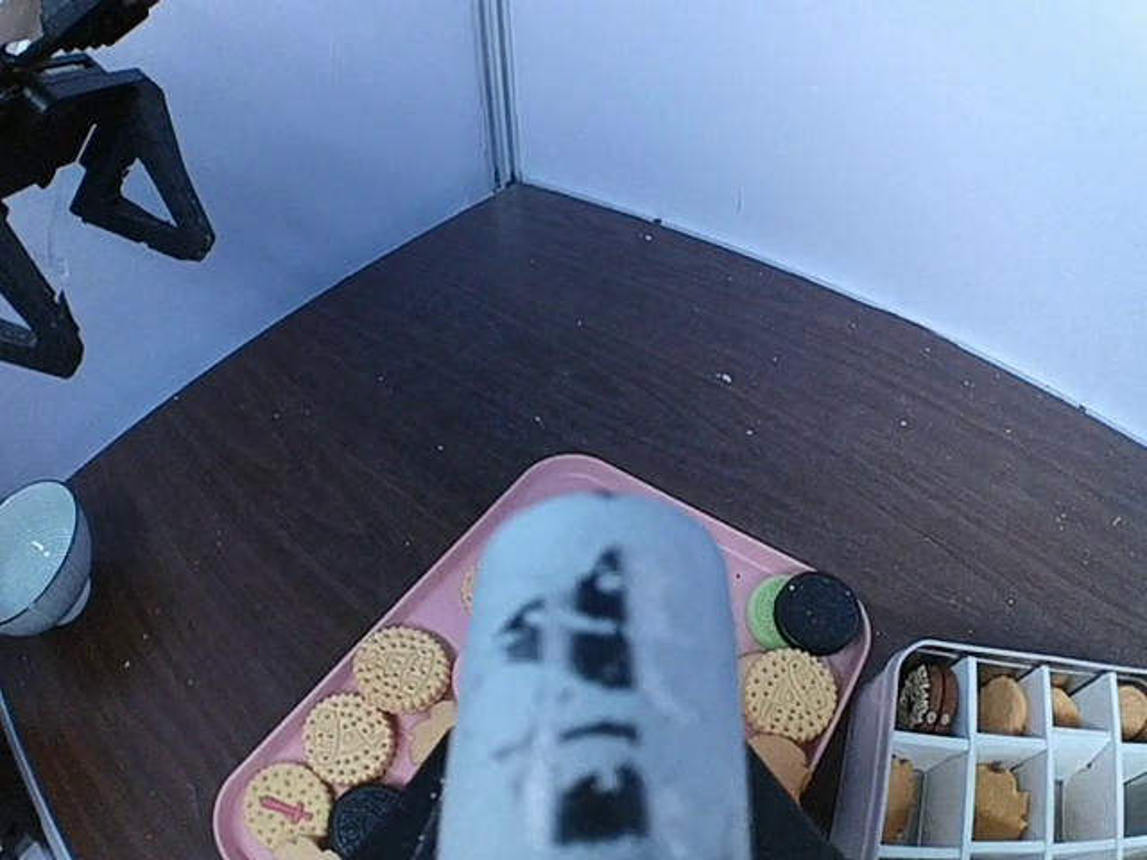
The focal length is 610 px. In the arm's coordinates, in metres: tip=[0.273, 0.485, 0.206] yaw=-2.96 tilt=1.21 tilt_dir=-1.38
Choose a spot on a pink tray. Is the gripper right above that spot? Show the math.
Pink tray: pixel (432, 604)
Going straight down, the gripper lands at: (592, 751)
Error right in the picture ≈ -0.090 m
Error up in the picture ≈ 0.128 m
Picture right, in the arm's axes = (cos(yaw), sin(yaw)) = (cos(-2.96), sin(-2.96)) = (-0.984, -0.181)
Picture up, in the arm's axes = (-sin(yaw), cos(yaw)) = (0.181, -0.984)
Move = error right × picture right + error up × picture up = -0.090 × (-0.984, -0.181) + 0.128 × (0.181, -0.984) = (0.112, -0.110) m
New position = tip + move = (0.273, 0.485) + (0.112, -0.110) = (0.385, 0.375) m
Distance to move = √(0.112² + (-0.110)²) = 0.157 m
Lined up (within 0.02 m)? 0.157 ≥ 0.02, so no
